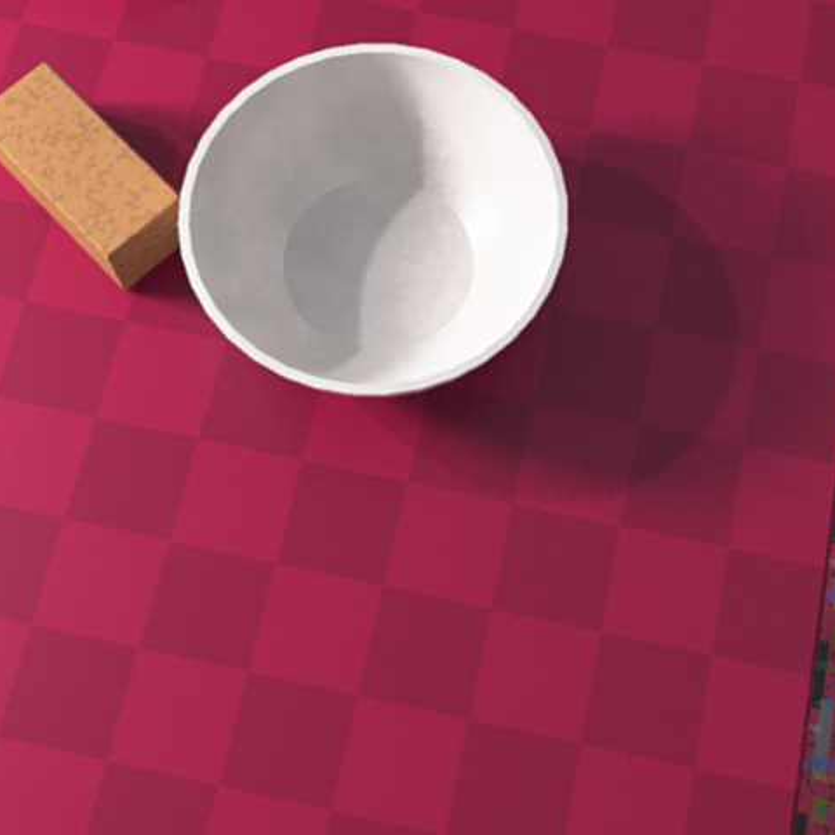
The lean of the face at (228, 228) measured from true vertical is 34 degrees.
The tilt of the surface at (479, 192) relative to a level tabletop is 45 degrees.
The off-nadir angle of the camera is 19 degrees.
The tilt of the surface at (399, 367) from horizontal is 45 degrees.
